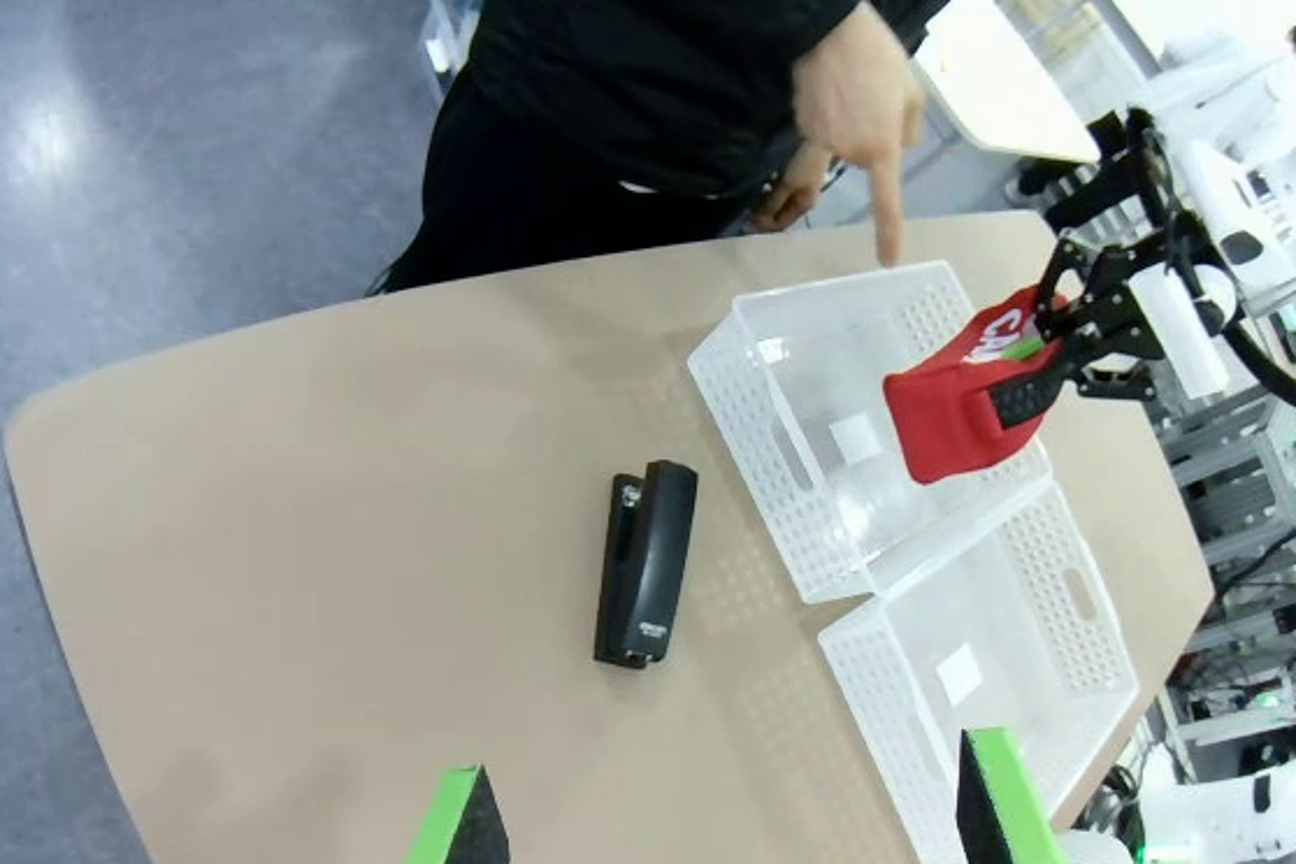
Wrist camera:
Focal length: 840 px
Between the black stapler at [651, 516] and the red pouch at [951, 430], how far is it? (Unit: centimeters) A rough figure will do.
19
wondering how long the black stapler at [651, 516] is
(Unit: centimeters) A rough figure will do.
12
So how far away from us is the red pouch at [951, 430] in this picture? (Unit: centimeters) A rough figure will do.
49
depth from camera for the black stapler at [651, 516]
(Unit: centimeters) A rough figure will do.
47
